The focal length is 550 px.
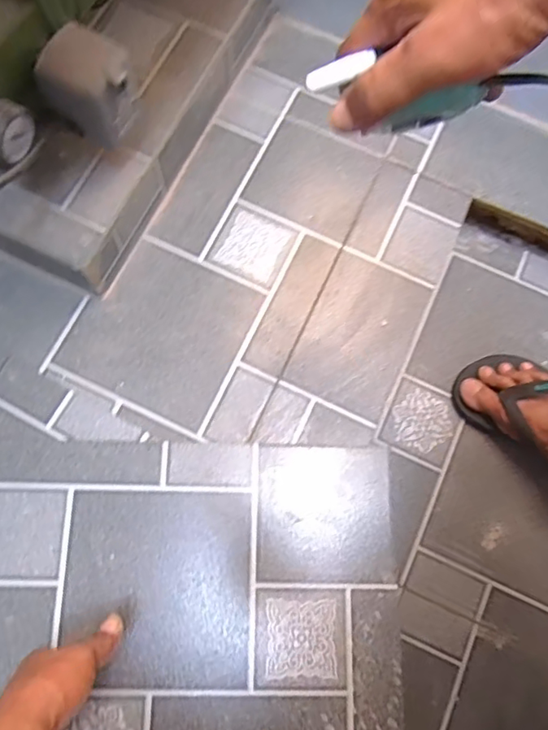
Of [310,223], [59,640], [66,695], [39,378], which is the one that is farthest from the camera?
[310,223]

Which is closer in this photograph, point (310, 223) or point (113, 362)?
point (113, 362)

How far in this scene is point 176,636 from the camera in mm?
556

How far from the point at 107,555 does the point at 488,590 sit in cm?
45.7

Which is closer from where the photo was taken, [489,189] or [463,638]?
[463,638]

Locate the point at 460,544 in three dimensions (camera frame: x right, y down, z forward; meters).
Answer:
(0.234, 0.225, 0.685)

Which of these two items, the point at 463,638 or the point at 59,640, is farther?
the point at 463,638

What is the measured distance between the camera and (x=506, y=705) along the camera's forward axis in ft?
2.10

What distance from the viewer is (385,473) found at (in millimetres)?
613

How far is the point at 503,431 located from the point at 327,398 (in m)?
0.23

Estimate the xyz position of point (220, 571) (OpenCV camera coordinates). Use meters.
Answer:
(-0.056, 0.218, 0.574)

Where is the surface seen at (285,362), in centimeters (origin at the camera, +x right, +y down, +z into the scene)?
(1.4, -0.2, 65.9)

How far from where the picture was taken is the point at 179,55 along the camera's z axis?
681 millimetres

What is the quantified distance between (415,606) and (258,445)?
0.28m

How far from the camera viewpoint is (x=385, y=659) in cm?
56.1

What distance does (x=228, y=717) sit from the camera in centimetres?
54.0

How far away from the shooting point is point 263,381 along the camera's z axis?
25.68 inches

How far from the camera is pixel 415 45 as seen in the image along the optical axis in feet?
0.85

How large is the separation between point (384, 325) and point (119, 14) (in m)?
0.51

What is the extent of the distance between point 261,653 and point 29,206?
539 millimetres

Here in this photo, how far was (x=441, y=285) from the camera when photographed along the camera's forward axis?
2.510ft

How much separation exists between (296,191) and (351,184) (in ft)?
0.25

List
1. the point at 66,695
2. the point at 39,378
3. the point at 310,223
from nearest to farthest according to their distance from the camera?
the point at 66,695 → the point at 39,378 → the point at 310,223
